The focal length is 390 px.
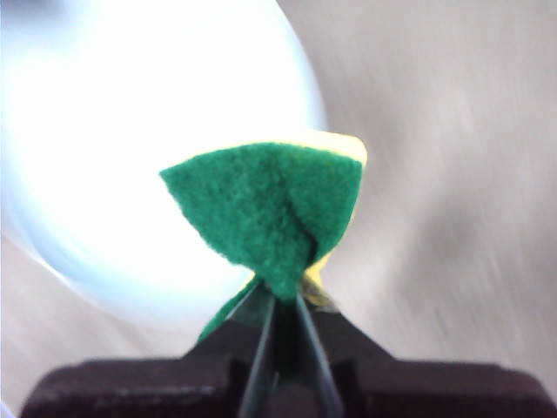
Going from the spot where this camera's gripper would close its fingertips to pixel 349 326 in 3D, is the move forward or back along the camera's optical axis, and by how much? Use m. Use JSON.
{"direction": "back", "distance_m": 0.039}

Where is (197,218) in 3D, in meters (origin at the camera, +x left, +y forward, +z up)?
(0.027, 0.121, -0.003)

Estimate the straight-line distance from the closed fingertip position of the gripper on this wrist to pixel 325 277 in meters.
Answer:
0.170

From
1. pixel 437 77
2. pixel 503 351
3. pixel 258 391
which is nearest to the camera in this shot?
pixel 258 391

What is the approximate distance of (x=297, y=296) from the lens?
11.1cm

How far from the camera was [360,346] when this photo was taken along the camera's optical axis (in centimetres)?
8.5

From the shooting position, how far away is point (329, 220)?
4.82 inches

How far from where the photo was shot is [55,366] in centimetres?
31.6

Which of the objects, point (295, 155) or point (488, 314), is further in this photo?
point (488, 314)

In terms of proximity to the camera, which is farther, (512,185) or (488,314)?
(512,185)

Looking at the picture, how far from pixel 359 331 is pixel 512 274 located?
233 millimetres

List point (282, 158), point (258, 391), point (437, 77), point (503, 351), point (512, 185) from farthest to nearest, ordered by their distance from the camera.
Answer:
1. point (437, 77)
2. point (512, 185)
3. point (503, 351)
4. point (282, 158)
5. point (258, 391)

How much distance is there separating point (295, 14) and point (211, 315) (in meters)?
0.286

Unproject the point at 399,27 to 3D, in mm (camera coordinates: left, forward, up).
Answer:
(-102, 354, 162)

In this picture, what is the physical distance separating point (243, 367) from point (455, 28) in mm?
365

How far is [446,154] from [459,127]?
0.026m

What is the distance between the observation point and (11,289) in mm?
339

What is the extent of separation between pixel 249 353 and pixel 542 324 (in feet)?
0.853

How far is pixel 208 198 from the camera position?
0.391 ft

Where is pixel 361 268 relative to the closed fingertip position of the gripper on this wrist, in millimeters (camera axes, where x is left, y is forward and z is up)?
(-57, 162, -20)

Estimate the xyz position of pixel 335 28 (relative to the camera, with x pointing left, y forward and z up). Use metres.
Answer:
(-0.046, 0.366, 0.167)

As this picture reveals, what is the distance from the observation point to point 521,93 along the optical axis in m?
0.316

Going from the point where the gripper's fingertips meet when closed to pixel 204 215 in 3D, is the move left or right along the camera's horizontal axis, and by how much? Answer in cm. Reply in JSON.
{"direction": "left", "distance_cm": 2.5}

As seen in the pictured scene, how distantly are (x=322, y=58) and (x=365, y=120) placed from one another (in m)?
0.075

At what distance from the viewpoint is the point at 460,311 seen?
274 millimetres

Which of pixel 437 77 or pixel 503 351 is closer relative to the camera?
pixel 503 351

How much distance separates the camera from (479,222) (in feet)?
0.955
